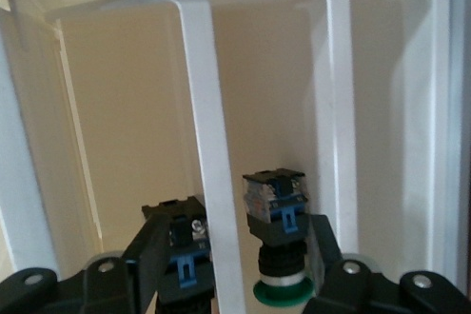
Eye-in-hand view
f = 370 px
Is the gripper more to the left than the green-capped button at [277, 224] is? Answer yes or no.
Yes
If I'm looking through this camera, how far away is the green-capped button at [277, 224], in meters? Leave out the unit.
0.219
